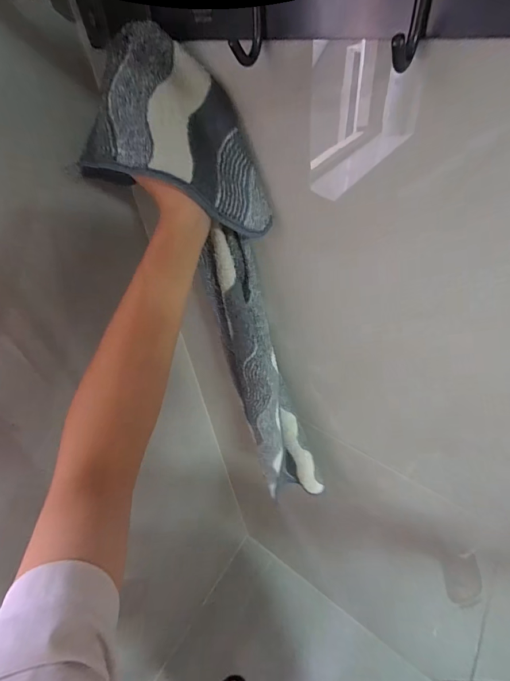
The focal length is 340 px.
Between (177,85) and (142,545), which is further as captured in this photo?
(142,545)

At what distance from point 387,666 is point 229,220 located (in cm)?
162.5

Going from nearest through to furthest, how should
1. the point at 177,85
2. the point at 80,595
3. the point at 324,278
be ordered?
the point at 80,595, the point at 177,85, the point at 324,278

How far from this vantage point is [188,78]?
26.4 cm

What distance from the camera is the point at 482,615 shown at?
4.068 feet

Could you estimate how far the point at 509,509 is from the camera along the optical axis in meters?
0.851

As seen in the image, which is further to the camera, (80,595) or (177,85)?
(177,85)

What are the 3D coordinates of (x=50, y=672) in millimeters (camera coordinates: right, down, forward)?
(-109, 176, 182)

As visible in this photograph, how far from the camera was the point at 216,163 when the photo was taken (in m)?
0.291

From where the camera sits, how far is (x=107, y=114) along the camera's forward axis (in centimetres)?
26.3

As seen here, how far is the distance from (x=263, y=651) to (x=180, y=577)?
40.1 cm

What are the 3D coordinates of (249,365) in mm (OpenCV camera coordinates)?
(-6, 30, 407)

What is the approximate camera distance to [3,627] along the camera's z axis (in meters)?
0.201

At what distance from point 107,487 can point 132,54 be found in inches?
13.09

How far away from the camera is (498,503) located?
0.881 meters

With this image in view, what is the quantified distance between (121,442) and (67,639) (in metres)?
0.129

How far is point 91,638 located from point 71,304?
0.590 m

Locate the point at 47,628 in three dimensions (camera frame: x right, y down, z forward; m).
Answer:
(-0.116, 0.161, 0.192)

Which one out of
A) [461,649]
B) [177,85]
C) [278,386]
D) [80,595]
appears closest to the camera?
[80,595]

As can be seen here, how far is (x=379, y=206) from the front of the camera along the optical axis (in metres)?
0.721

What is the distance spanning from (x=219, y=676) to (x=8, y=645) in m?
1.441

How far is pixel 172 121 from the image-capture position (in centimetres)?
26.5

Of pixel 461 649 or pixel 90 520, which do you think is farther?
pixel 461 649
